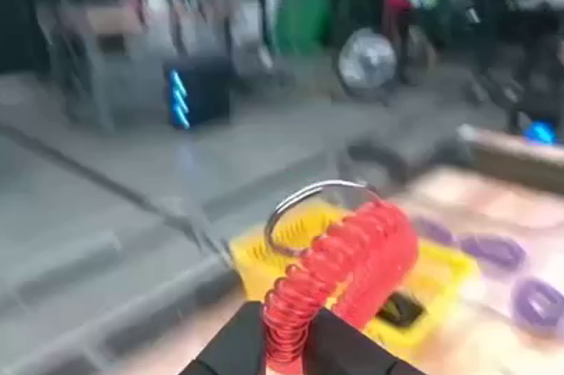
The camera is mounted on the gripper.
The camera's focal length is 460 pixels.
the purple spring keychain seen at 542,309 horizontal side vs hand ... right
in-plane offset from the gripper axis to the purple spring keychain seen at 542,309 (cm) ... right by 22.6, down by 11.5
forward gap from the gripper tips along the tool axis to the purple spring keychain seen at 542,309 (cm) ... 22.5
